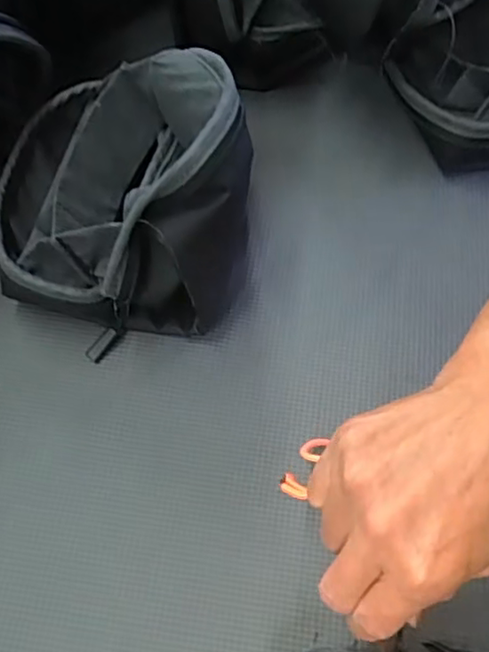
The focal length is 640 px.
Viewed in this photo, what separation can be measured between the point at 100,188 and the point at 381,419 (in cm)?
26.1

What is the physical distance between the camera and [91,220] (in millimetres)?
403

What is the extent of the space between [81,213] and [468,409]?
0.266 m

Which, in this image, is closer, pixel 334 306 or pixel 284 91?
pixel 334 306

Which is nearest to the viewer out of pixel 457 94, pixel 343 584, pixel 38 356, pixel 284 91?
pixel 343 584

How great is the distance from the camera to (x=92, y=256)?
0.377 m

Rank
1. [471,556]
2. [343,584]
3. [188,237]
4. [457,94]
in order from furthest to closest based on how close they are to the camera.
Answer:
[457,94], [188,237], [343,584], [471,556]

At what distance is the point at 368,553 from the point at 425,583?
22 millimetres

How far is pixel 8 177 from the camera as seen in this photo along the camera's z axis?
40.8 centimetres

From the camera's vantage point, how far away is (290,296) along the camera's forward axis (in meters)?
0.439

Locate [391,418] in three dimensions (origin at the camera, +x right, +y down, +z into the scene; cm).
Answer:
(5.7, 3.6, 24.5)

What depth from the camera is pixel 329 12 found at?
466 millimetres

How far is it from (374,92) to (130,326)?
26.9cm

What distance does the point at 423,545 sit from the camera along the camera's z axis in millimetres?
217

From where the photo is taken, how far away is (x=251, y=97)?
54.9 centimetres

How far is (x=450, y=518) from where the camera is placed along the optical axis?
0.219m

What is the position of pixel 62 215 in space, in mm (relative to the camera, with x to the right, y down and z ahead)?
(-109, -66, 384)

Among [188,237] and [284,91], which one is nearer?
[188,237]

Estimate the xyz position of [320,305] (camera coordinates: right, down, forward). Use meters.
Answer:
(0.052, -0.014, 0.439)

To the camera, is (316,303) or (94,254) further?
(316,303)

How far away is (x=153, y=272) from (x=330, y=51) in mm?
260

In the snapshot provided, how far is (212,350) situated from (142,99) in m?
0.175

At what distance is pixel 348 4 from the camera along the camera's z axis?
0.441 metres
